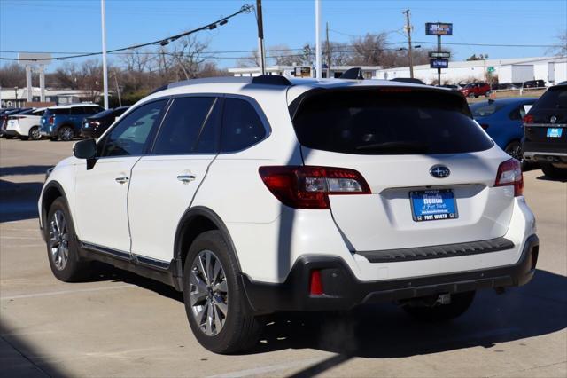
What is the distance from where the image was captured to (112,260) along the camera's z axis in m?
6.79

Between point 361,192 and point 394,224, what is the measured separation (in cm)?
31

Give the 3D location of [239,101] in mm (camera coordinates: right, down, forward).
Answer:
(-312, -622, 5598)

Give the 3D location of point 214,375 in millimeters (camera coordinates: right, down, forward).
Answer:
(-443, 1203, 5066)

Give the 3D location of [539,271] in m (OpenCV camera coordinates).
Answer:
(2.67, 0.85, 8.16)

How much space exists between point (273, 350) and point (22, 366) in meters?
1.70

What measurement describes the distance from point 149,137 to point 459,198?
260cm

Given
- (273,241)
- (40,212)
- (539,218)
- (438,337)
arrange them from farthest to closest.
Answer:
(539,218) → (40,212) → (438,337) → (273,241)

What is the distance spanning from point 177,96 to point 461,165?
2367mm

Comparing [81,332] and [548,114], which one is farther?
[548,114]

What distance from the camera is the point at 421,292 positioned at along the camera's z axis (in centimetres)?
494

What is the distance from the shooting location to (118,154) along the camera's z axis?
681cm

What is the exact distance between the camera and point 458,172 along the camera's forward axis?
521 centimetres

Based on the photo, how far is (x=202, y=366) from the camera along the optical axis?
5.26 meters

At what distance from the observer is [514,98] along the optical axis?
719 inches

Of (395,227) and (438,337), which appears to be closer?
(395,227)

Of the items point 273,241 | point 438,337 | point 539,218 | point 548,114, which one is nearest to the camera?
point 273,241

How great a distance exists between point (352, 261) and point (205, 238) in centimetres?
117

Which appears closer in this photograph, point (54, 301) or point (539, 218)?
point (54, 301)

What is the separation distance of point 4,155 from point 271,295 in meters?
27.4

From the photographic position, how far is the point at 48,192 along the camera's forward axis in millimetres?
7926

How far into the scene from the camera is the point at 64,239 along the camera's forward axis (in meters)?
7.70

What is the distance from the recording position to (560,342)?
19.4 feet
